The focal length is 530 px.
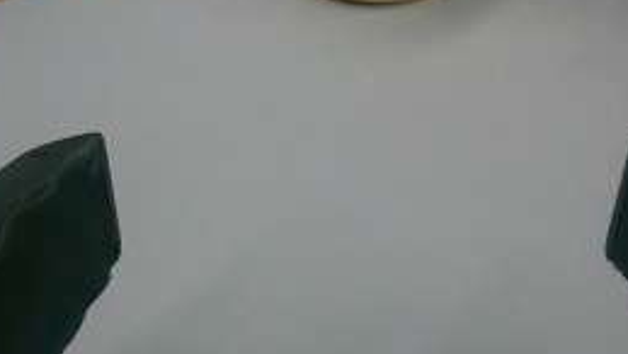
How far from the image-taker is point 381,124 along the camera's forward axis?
0.247 metres

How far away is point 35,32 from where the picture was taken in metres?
0.342

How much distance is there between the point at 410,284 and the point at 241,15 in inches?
9.35

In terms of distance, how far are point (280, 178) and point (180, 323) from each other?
0.075 meters

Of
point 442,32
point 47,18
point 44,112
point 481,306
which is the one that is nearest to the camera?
point 481,306

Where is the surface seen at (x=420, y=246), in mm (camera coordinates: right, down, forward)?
(39, 25, 190)

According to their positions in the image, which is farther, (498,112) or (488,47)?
(488,47)

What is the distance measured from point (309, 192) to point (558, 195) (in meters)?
0.099

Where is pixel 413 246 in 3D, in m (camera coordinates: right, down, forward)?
(0.036, 0.025, 0.190)

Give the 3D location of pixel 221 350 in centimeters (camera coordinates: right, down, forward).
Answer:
(-2.8, 5.3, 16.1)

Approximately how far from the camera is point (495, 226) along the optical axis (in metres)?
0.195

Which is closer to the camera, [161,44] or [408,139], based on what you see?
[408,139]

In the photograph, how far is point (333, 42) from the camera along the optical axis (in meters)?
0.313

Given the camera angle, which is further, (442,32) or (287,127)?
(442,32)

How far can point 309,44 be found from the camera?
0.312 metres

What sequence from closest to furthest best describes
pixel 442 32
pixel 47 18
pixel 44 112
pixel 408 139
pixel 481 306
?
pixel 481 306
pixel 408 139
pixel 44 112
pixel 442 32
pixel 47 18

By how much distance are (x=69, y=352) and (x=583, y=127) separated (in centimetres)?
22.8

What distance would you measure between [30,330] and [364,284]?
122 millimetres

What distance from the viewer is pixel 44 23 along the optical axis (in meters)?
0.353

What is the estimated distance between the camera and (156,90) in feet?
0.918

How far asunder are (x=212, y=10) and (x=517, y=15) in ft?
0.655

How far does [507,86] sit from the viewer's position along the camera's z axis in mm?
269

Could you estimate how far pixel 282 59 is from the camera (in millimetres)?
300
